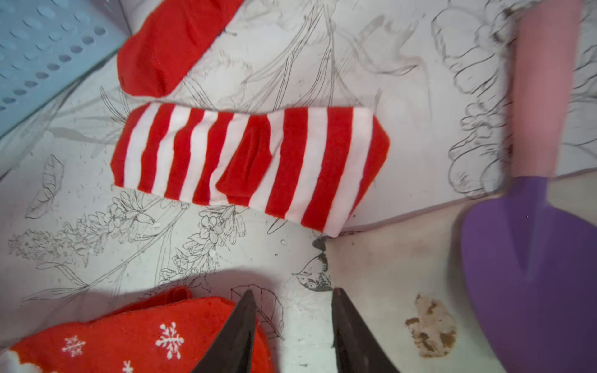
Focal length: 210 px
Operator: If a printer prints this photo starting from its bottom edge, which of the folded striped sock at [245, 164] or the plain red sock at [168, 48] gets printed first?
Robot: The folded striped sock.
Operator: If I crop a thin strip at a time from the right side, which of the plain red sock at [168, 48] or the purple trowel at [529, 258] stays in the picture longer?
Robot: The plain red sock.
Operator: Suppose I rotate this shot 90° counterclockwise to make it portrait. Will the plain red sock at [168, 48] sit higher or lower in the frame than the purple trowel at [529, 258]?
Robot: Lower.
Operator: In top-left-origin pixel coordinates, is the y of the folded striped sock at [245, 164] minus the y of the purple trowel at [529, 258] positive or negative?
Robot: Negative.
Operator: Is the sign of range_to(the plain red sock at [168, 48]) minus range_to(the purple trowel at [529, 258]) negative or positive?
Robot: Positive.
